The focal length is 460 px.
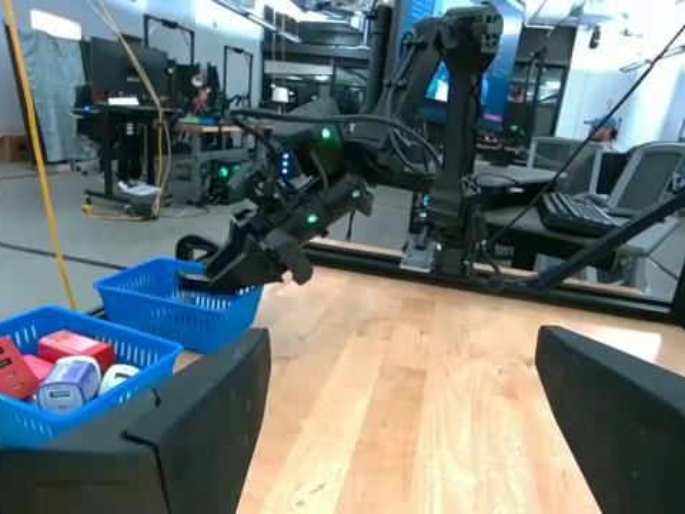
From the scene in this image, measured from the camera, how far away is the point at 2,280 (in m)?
2.554

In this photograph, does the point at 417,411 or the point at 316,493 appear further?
the point at 417,411

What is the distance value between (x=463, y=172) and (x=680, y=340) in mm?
387

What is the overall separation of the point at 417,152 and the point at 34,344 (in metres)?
0.461

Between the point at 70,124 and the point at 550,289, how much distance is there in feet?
15.184

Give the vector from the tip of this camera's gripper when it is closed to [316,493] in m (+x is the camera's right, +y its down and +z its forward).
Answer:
(-0.032, 0.141, 0.205)

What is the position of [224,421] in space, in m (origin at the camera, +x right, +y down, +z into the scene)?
(-0.020, 0.028, 0.079)

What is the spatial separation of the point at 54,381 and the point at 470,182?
579 mm

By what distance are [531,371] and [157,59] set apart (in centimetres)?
425.2

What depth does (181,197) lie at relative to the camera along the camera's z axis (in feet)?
14.119

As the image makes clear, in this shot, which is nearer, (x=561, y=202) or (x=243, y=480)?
(x=243, y=480)

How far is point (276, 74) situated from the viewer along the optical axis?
4692 mm

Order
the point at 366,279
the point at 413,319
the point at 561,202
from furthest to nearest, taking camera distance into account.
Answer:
the point at 561,202 > the point at 366,279 > the point at 413,319

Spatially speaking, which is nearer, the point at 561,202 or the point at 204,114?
the point at 561,202

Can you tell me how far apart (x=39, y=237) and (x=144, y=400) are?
3727 mm

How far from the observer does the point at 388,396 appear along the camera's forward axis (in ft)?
1.429

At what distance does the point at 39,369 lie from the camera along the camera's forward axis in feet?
1.175

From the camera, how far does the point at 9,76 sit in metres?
4.610

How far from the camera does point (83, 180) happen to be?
188.15 inches

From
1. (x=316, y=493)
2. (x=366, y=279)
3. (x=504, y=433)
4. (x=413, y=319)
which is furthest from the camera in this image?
(x=366, y=279)

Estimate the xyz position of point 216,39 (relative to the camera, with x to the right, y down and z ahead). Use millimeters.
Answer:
(-1228, -2123, 4553)

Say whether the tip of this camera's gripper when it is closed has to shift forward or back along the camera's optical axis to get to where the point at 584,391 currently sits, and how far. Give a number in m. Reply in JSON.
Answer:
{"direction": "back", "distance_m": 0.024}

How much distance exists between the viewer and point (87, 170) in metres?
4.655

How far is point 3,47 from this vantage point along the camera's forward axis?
4.529 m

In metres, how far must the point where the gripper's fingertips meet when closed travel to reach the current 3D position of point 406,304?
0.558

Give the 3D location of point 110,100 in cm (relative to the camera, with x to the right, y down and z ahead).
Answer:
(-177.5, -119.8, 359.8)

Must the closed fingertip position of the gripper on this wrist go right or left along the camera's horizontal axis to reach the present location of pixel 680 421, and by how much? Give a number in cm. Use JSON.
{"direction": "right", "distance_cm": 3.4}
